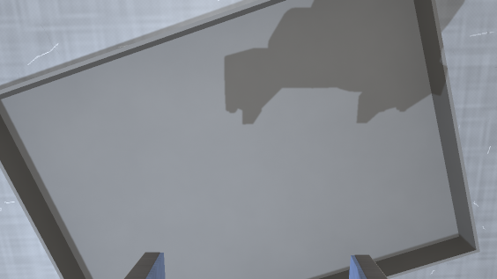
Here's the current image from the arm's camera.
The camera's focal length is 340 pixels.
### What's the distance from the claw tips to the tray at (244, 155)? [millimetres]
~142 mm.

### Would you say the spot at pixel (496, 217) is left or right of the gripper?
Right.

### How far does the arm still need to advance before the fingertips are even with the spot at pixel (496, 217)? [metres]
~0.153 m.

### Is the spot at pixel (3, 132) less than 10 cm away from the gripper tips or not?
No.

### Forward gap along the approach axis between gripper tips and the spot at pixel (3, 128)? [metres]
~0.129 m.

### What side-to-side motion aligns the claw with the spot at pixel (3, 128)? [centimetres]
18.8 cm left.

